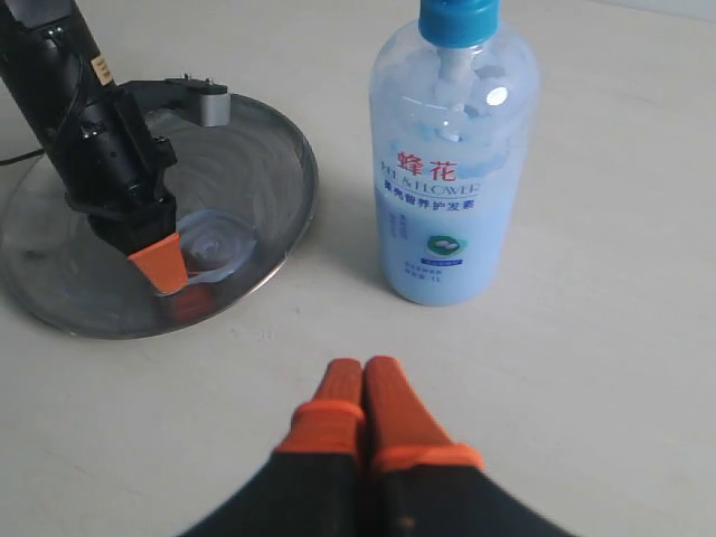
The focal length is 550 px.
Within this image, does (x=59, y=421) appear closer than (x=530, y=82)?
No

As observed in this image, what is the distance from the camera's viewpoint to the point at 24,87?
0.29 metres

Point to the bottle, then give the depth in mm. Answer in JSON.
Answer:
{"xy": [448, 168], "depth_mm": 283}

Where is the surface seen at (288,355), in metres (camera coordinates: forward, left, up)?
(0.392, 0.048, -0.076)

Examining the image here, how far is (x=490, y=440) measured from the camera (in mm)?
348

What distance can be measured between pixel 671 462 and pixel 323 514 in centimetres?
34.3

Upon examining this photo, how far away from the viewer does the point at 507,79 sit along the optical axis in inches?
10.47

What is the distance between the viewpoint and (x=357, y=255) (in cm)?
43.5

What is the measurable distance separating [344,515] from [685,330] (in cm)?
38.6

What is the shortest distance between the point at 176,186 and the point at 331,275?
167 mm

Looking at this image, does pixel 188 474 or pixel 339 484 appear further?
pixel 188 474

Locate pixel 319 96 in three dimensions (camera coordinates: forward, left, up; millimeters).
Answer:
(545, 36, 150)

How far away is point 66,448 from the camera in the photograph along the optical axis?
0.37 meters

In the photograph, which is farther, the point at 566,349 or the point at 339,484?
the point at 566,349

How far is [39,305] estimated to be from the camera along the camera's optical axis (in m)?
0.42

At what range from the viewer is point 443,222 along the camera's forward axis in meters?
0.32

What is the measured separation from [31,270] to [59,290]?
0.03m

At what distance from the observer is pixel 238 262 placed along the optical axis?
0.43 meters
